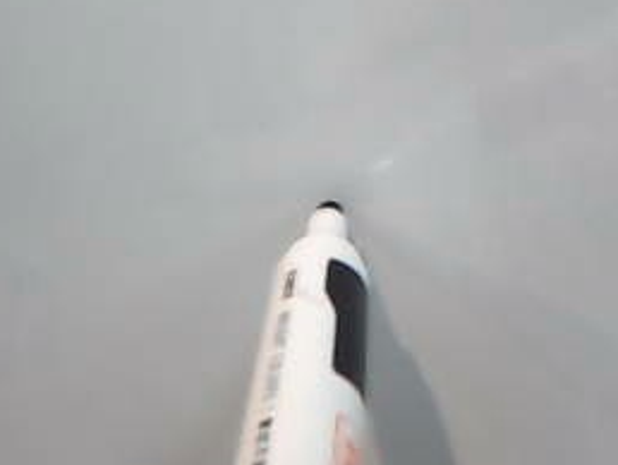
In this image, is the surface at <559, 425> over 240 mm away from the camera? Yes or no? no
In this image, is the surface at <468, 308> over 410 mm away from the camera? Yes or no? no
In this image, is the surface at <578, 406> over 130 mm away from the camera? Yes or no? yes
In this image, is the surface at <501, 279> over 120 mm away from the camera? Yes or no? yes
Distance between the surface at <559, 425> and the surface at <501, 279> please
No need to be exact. 3 cm
